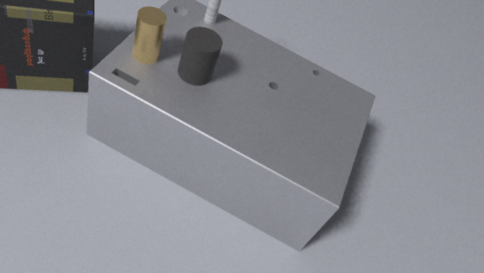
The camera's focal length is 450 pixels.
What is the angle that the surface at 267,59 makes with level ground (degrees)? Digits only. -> 0
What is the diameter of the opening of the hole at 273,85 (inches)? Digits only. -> 0.2
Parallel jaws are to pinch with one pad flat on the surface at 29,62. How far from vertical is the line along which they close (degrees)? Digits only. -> 90
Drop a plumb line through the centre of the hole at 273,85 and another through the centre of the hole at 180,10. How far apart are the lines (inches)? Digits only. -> 2.9
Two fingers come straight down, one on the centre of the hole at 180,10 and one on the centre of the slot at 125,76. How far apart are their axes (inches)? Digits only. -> 2.7
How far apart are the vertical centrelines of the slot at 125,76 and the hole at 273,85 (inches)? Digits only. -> 3.2
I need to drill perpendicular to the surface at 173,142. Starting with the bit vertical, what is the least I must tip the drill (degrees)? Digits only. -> 90
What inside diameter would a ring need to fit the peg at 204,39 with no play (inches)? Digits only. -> 0.7
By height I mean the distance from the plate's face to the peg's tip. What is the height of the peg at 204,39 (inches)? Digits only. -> 1.0
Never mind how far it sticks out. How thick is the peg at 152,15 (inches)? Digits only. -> 0.6
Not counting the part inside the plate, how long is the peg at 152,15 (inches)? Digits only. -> 1.0
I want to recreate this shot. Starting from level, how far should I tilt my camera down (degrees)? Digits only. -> 49
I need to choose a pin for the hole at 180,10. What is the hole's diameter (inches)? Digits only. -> 0.3
